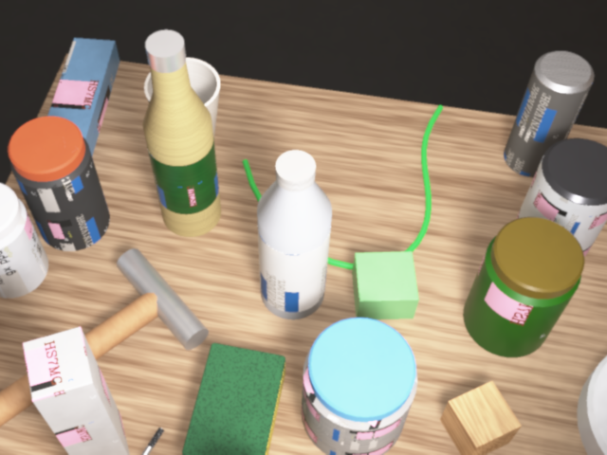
what is distance of the bottle @ [180, 141] to the camera
=> Looks like 68.4 cm.
the depth at the can @ [547, 109]?
=> 76.5 cm or so.
Can you measure the can @ [547, 109] to the bottle @ [180, 141]?
=> roughly 34.2 cm
Estimate depth: point [541, 285].
=> It's roughly 64.0 cm from the lens.
110 cm — is point [188, 83] closer than that to the camera? Answer yes or no.
=> Yes.
Camera-to-point [349, 65] range?
=> Estimated at 204.3 cm.
What distance is there between point [188, 83] and point [541, 285]?
=> Somewhere around 32.2 cm.
Between point [157, 307] and point [391, 443], how far is it?
=> Around 23.8 cm.
